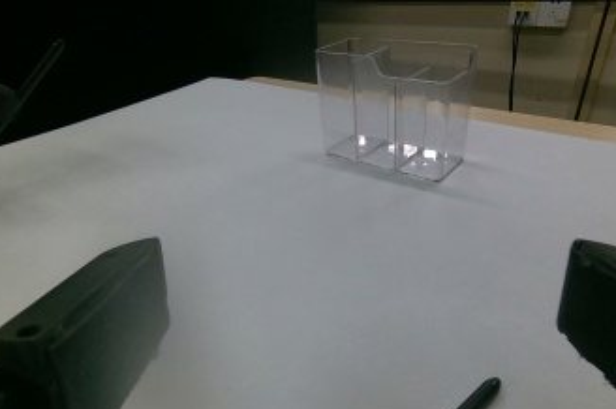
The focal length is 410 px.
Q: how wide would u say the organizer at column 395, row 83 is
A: 5.1 in
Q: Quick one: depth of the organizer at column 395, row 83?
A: 12.8 in
